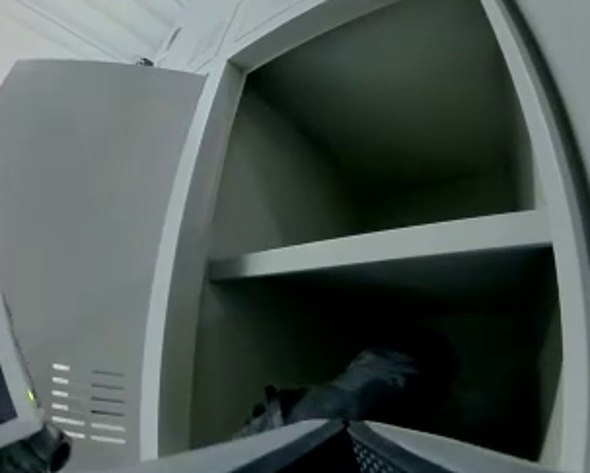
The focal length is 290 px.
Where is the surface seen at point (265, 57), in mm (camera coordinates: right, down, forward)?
(-35, -186, 294)

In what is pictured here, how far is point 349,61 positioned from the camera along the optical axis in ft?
0.949

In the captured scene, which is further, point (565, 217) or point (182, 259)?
point (182, 259)

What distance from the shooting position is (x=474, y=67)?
10.53 inches

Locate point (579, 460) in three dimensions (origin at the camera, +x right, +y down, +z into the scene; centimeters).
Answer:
(9.3, 7.4, 5.2)

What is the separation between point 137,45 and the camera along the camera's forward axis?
1.873 meters

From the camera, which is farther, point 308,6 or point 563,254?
point 308,6

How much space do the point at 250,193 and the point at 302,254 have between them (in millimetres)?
125

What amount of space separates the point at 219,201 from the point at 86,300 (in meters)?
0.143

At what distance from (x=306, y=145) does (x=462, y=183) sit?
0.284 meters

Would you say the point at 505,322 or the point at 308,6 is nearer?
the point at 308,6

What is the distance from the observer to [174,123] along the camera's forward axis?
0.970 feet

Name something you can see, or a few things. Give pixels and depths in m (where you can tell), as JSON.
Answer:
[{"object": "shelf", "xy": [388, 248], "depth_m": 0.174}, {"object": "umbrella", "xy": [367, 388]}]

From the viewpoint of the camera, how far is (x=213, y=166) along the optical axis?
27.3 centimetres

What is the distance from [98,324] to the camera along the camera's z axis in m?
0.225

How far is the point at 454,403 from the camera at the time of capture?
14.54 inches

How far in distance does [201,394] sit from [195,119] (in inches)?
10.07

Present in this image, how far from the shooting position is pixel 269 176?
0.344 metres
